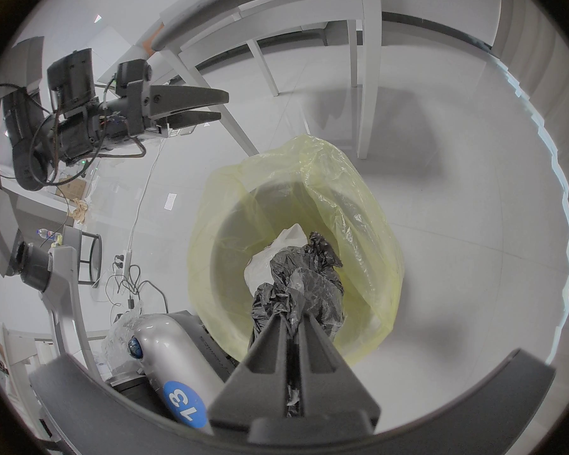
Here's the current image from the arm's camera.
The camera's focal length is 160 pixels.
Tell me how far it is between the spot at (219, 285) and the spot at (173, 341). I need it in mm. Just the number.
159

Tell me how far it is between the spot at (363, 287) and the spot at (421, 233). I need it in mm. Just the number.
328

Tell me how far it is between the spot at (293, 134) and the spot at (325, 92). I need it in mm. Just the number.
251

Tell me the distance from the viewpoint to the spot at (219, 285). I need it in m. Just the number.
0.207

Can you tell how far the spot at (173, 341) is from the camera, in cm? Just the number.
21.8

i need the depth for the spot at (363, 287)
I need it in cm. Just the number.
14.0

